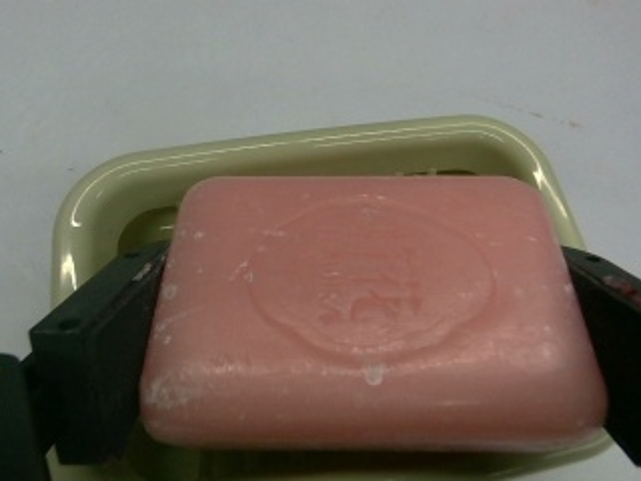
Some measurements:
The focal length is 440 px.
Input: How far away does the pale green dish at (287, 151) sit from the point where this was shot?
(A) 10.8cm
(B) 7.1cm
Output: A
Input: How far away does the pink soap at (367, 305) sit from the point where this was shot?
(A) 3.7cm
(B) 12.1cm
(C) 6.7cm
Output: C
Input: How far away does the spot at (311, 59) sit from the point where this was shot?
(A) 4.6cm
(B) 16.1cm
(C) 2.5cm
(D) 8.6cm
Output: B
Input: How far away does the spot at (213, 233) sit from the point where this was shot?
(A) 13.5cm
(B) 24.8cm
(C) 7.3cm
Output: C
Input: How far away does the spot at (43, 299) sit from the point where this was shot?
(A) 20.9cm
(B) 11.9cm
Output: B
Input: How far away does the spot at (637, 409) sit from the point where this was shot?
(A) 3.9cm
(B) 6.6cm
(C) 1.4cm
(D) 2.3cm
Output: B
